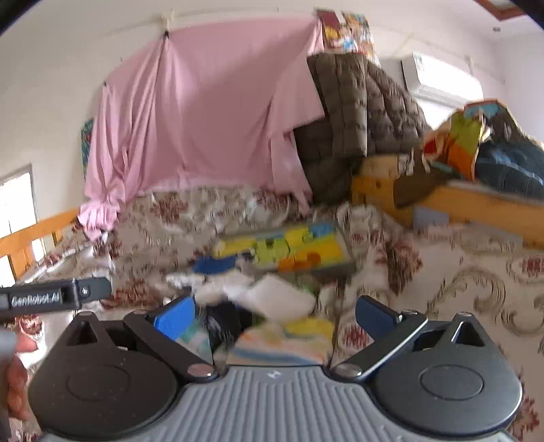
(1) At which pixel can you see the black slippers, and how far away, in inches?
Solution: can't see any black slippers
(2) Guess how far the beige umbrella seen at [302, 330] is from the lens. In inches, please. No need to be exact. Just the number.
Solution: no beige umbrella in this image
(3) Find the pink sheet. Give the pixel, then the depth in inches.
Solution: [204, 102], 43 inches
